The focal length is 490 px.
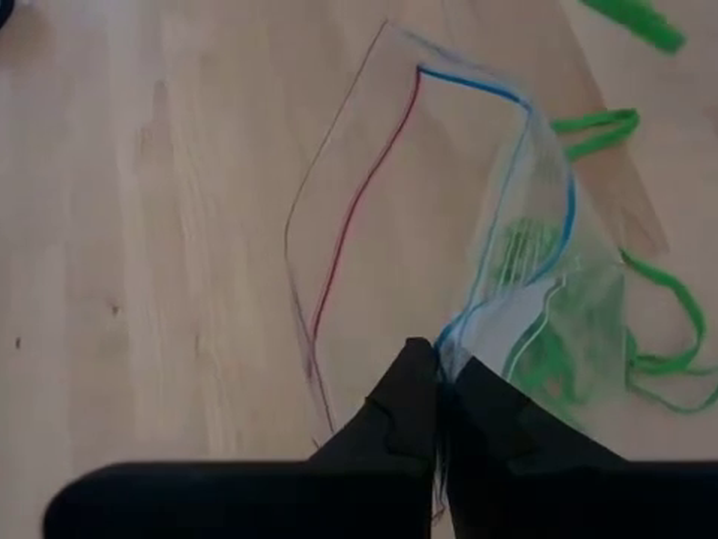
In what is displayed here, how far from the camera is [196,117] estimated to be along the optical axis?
1.086ft

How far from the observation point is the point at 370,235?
0.896ft

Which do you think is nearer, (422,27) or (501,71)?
(501,71)

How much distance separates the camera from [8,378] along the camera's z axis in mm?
318

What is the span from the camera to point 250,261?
291 mm

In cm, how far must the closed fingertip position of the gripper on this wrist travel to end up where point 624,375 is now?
15.6

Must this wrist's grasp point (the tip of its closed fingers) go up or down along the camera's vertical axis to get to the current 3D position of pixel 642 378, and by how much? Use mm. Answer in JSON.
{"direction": "down", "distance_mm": 31}

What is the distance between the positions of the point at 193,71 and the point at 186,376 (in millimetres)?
207

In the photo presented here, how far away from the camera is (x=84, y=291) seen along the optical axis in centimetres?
31.9

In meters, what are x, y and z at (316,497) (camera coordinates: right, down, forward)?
(-0.003, 0.017, 0.036)

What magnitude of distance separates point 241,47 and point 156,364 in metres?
0.21

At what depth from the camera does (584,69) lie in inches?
10.32

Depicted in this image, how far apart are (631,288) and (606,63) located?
0.13 m

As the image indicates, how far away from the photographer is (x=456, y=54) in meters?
0.29

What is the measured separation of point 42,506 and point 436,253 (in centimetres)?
26.6

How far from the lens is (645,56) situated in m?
0.25

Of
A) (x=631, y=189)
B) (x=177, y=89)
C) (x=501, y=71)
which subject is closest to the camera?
(x=631, y=189)

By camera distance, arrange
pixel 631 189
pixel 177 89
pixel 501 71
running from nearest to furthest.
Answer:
1. pixel 631 189
2. pixel 501 71
3. pixel 177 89

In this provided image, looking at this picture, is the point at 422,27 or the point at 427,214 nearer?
the point at 427,214

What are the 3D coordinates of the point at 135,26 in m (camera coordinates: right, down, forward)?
(-0.165, -0.180, 0.370)

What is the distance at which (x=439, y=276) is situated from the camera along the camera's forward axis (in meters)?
0.26

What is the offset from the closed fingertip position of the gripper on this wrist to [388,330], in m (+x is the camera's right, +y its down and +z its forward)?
(-0.003, 0.012, 0.148)

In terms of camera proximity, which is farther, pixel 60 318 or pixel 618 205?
pixel 60 318

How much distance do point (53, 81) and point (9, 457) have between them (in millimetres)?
265

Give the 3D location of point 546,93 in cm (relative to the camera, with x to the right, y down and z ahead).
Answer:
(10.6, -9.9, 26.5)

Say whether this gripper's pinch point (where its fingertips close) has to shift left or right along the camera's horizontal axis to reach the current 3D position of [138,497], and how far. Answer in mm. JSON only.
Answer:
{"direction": "left", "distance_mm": 34}

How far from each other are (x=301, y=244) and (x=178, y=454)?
134mm
